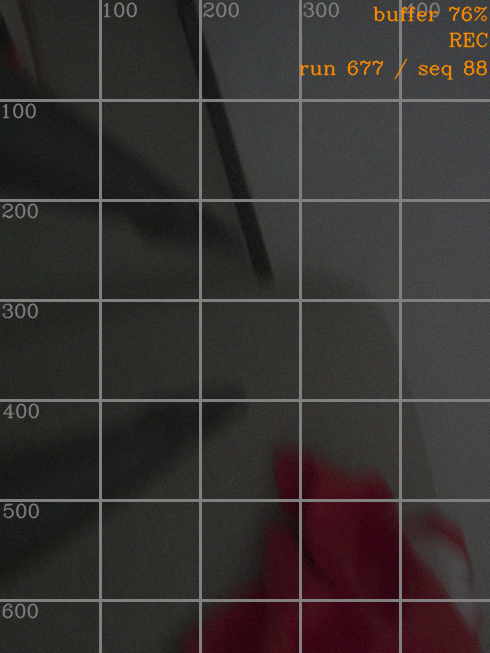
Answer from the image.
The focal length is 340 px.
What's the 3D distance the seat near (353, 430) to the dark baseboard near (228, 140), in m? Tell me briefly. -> Somewhere around 0.696 metres.
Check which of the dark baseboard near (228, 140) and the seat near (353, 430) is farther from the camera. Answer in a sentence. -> The dark baseboard lies farther out.
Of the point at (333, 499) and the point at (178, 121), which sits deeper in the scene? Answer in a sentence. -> The point at (178, 121) sits farther back.
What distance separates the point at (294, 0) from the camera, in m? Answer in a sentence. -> I'd estimate 0.579 metres.
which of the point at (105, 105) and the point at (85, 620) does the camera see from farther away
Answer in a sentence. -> I think the point at (105, 105).
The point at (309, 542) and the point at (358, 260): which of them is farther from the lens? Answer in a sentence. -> The point at (358, 260) is more distant.
